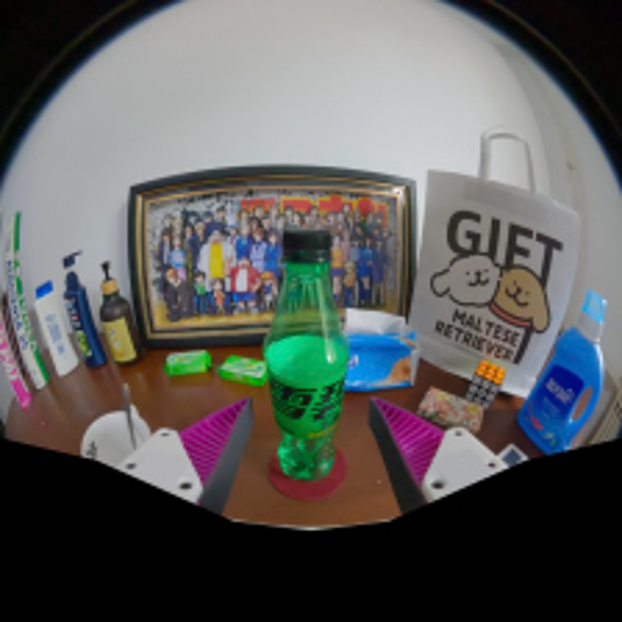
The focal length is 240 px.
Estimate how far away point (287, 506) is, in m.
0.188
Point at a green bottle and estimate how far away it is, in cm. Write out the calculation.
Position in the image: (306, 345)
Edges: (265, 355), (348, 355)
Size in the image = 348 - 265 = 83 px
Actual size ≈ 5.5 cm
Depth = focal length × actual size / size in the image = 240 × 5.5 / 83 = 15.9 cm
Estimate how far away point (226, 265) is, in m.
0.444
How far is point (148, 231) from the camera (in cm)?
39.3
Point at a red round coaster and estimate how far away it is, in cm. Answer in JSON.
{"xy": [295, 490], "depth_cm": 20.8}
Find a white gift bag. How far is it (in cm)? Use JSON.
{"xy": [495, 270], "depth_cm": 30.2}
